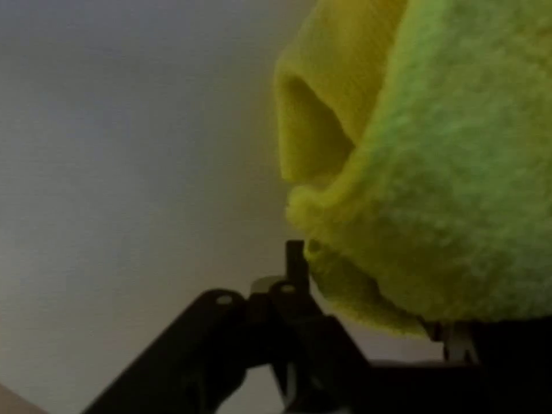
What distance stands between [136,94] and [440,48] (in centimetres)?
10.6

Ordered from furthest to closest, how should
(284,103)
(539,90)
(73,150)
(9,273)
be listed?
(9,273) > (73,150) > (284,103) > (539,90)

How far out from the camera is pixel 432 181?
0.093 m

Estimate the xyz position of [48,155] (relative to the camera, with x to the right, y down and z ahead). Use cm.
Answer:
(-9.1, -2.1, 17.0)

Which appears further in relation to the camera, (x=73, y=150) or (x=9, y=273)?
(x=9, y=273)

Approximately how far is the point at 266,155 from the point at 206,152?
0.95 inches

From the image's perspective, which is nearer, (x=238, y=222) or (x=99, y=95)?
(x=99, y=95)

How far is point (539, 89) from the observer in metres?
0.089

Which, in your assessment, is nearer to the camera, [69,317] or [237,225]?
[237,225]

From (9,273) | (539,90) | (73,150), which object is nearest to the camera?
(539,90)

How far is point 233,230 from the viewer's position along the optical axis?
19.9cm

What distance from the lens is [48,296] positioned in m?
0.231

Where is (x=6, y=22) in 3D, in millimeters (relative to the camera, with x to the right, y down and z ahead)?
(-86, -59, 136)

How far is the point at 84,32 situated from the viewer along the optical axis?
0.138m

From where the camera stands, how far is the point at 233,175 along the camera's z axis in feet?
0.584

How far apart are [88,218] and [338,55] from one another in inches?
5.33

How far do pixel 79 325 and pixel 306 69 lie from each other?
20.7 centimetres

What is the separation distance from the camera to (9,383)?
0.957 ft

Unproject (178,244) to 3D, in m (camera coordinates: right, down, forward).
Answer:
(-0.047, 0.018, 0.204)

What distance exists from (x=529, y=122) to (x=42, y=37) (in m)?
0.145

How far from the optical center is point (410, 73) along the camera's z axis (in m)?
0.093

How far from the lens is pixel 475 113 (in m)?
0.091
